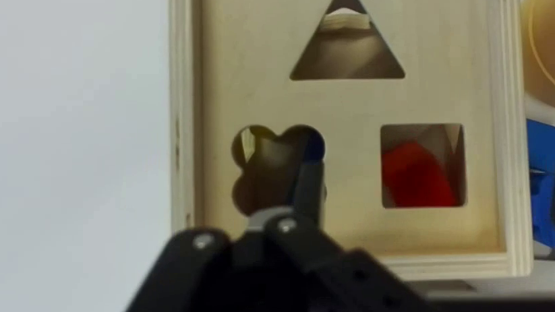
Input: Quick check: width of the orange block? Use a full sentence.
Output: From the image, the width of the orange block is estimated at 2.6 cm.
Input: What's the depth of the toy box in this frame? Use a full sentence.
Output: The distance between the camera and the toy box comes out to 20.7 cm.
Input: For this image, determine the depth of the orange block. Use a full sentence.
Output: Looking through the camera, the orange block is about 21.0 cm away.
